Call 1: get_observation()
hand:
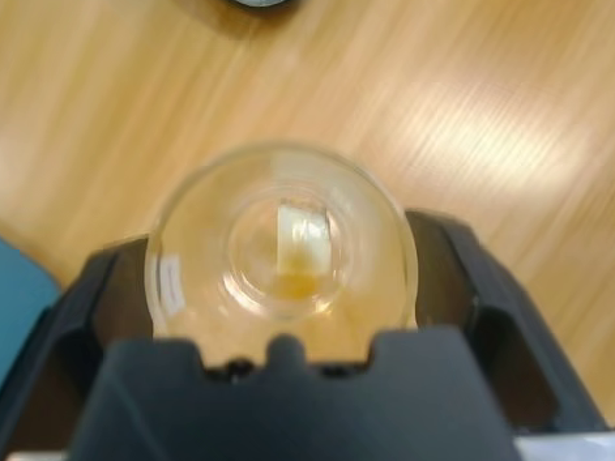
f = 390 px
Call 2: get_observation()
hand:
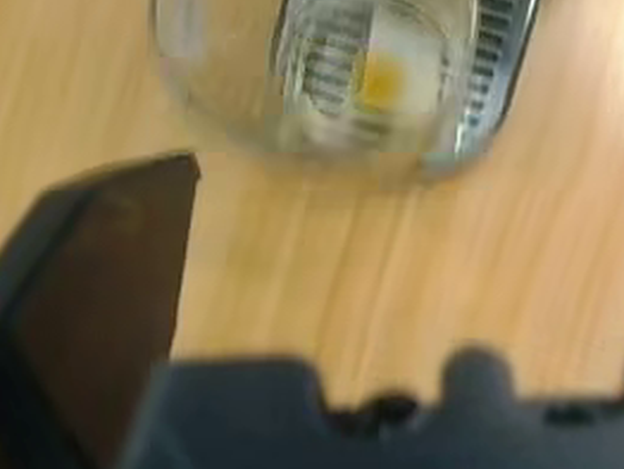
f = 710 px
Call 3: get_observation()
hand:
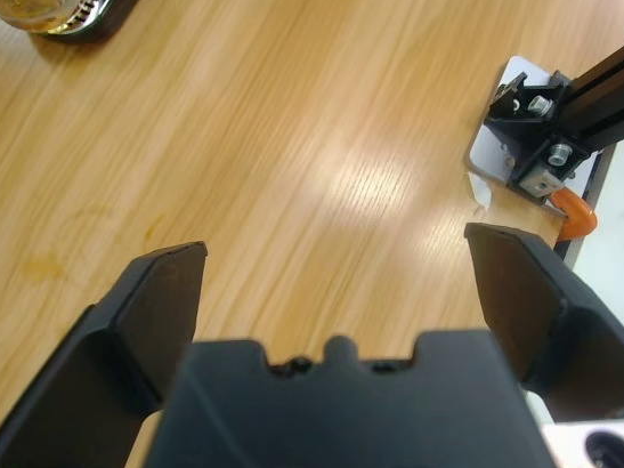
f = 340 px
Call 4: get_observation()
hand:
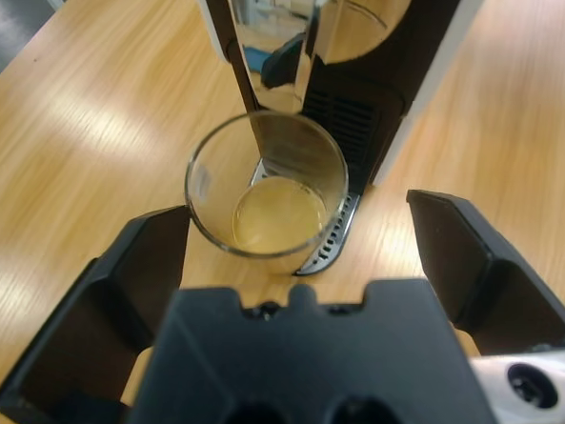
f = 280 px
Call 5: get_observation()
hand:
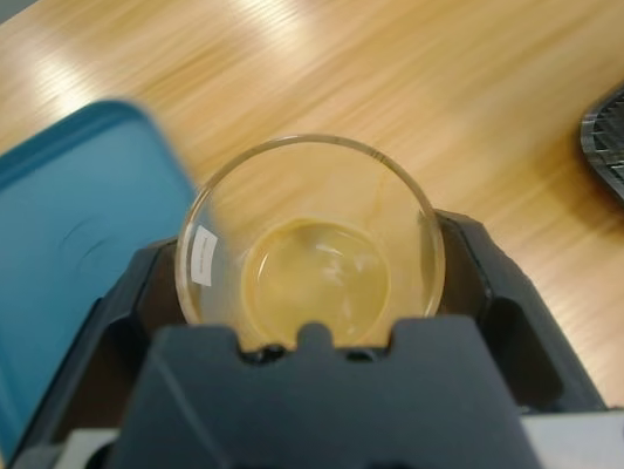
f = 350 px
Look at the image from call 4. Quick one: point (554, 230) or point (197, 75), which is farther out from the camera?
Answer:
point (197, 75)
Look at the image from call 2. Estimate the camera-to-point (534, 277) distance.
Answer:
246 mm
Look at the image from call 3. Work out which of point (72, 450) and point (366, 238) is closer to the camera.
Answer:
point (72, 450)
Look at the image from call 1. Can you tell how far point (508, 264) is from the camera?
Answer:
240 mm
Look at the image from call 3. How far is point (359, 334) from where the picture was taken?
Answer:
256 mm
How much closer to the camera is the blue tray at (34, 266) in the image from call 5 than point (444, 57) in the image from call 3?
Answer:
79 mm
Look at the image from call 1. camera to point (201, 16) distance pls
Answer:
242 mm
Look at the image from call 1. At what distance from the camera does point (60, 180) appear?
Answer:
245 mm
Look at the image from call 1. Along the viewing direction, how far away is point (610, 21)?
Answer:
238 mm
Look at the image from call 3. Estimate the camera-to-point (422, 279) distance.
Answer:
268 mm
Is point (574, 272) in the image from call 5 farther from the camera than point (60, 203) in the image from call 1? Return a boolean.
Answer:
false
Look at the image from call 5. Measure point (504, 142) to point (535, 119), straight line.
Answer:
26 mm
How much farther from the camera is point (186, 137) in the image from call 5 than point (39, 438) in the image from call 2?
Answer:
149 mm
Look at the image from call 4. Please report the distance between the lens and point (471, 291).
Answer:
76 mm
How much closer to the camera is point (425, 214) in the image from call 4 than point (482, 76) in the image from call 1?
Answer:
136 mm
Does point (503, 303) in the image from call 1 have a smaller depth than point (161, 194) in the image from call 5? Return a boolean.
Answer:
true
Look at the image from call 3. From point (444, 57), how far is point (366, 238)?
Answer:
171 mm
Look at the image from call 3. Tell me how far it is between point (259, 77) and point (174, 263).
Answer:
218 mm
